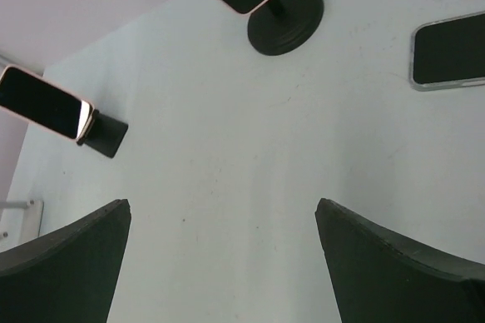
> If the gripper sweeps from the far right of the camera view to the far left, does it pass the phone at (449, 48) before or after passing its current position?
Before
> To tow the phone toward the nearer side edge of the picture, do you pull it left?
No
